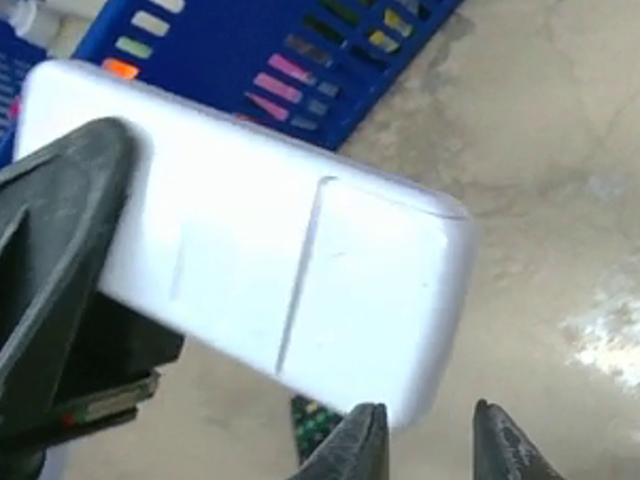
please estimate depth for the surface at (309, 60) About 54 cm
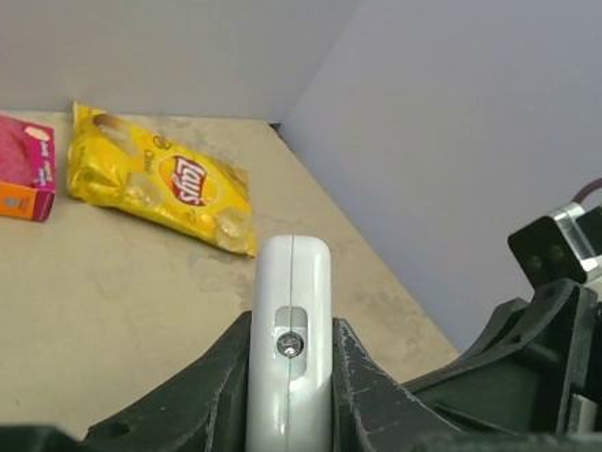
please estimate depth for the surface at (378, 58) About 86 cm
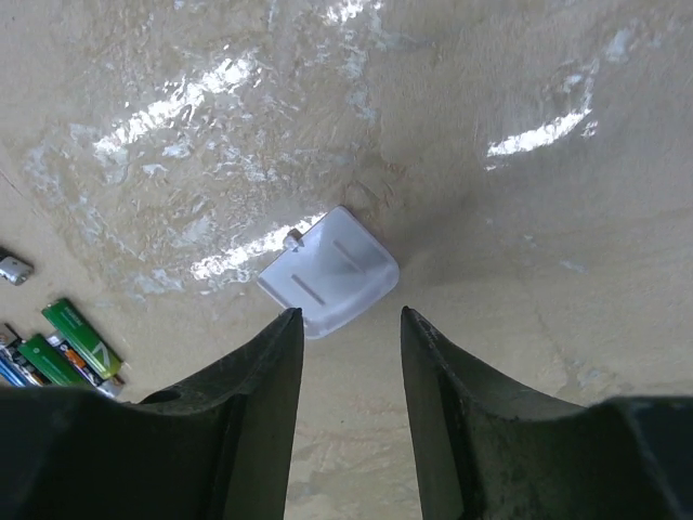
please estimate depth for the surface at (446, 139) About 13 cm
